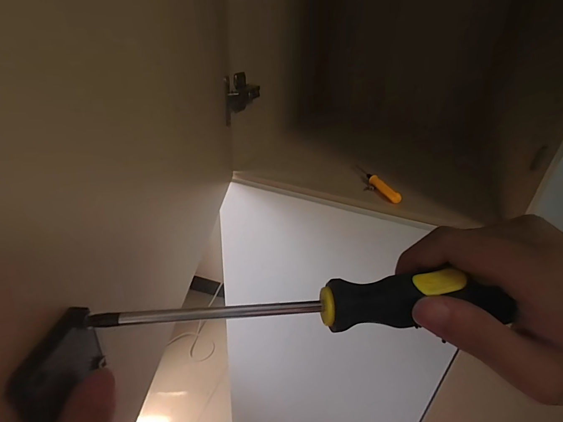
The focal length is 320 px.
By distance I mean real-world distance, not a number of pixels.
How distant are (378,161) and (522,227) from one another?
67.8 centimetres

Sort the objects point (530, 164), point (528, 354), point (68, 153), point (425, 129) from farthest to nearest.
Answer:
point (425, 129)
point (68, 153)
point (530, 164)
point (528, 354)

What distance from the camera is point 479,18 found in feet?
1.696

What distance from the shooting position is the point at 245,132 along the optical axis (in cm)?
54.5

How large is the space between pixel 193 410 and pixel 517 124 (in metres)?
1.277

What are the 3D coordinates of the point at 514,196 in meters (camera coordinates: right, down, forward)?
(0.299, -0.020, 0.381)

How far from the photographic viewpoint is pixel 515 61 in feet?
1.425

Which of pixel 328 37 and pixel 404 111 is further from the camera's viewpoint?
pixel 328 37

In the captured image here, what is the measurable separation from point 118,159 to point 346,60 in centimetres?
63.7

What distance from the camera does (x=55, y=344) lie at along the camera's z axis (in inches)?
4.79

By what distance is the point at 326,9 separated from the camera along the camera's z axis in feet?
2.687

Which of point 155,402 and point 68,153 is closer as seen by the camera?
point 68,153

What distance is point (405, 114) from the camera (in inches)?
27.76

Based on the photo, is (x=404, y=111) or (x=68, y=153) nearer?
(x=68, y=153)

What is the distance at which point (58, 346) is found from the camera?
123 mm

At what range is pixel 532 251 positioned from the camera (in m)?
0.122

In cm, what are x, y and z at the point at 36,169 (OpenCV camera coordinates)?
(-25.2, -4.3, 36.2)

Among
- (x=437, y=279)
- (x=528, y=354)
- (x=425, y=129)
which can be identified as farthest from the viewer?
(x=425, y=129)

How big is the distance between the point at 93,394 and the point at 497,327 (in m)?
0.164

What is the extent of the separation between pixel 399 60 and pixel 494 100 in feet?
0.978

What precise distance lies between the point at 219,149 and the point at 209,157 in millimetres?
19

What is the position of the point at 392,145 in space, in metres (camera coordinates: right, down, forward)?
(0.270, -0.159, 0.747)

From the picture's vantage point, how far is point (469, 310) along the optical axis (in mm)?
129
